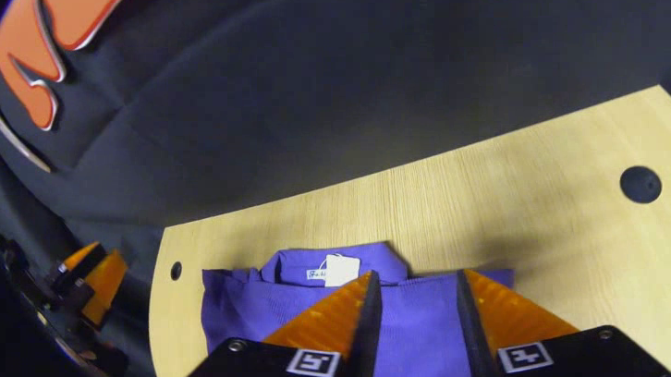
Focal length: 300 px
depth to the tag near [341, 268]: 35.2 cm
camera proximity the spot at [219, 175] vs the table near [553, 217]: the table near [553, 217]
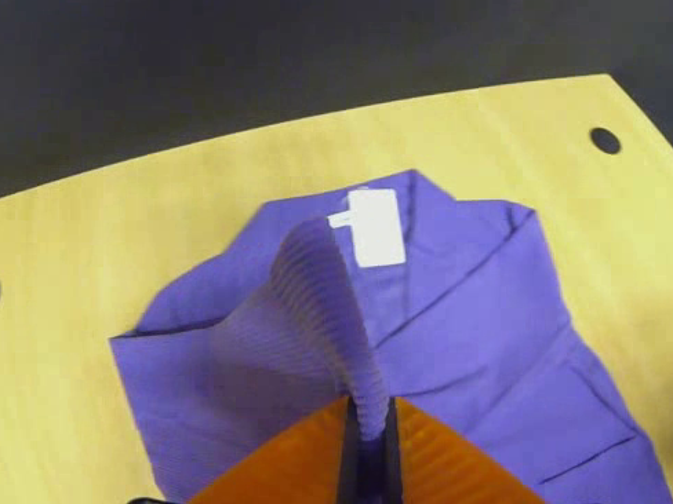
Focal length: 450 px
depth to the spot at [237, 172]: 47.3 cm
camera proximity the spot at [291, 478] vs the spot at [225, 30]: the spot at [291, 478]
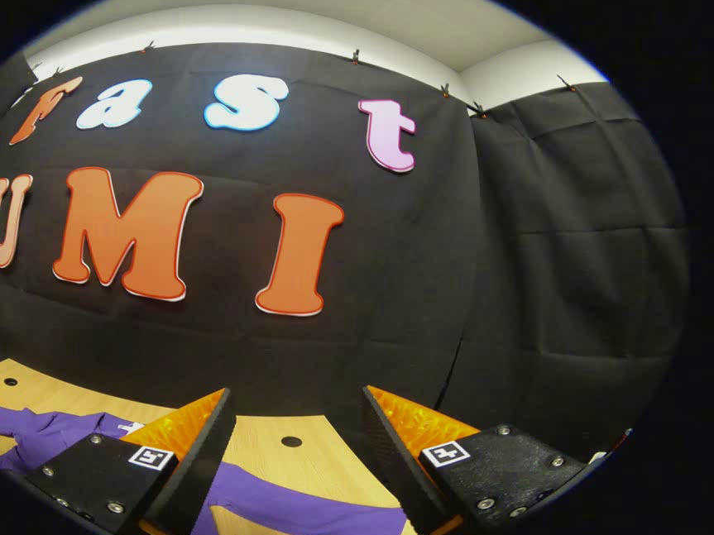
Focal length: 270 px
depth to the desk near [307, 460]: 43.2 cm
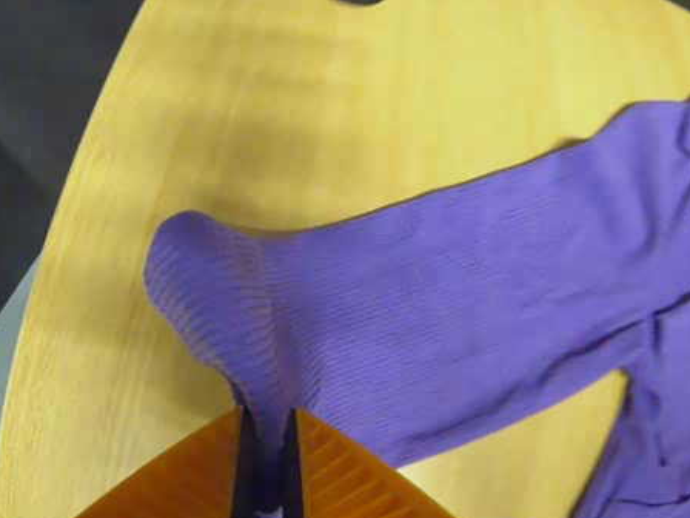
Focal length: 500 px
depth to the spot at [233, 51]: 29.3 cm
